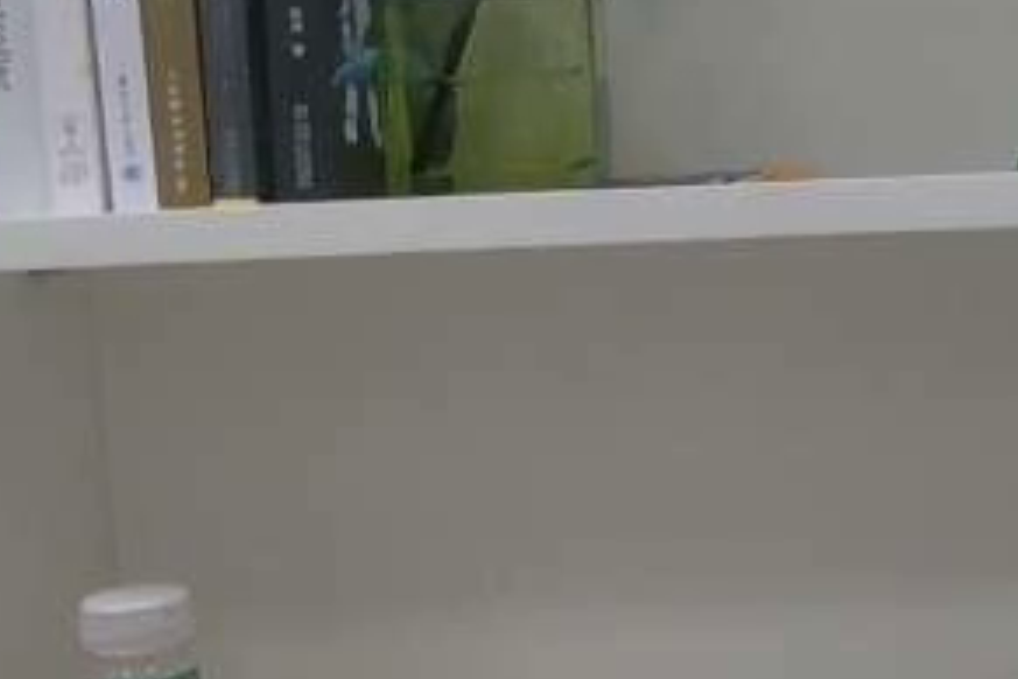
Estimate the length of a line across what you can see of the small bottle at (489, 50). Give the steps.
Real span ≈ 8.8 cm
Opposite edges: (386, 50), (599, 50)
Span in pixels = 599 - 386 = 213 px
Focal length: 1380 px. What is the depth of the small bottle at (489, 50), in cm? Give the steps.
Distance = focal length · real span / span in pixels = 1380 · 8.8 / 213 = 57.0 cm
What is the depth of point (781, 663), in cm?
72.8
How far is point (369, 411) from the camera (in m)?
0.714
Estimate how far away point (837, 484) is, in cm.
71.4
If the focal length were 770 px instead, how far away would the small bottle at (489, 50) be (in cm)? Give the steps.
Distance = focal length · real span / span in pixels = 770 · 8.8 / 213 = 31.8 cm
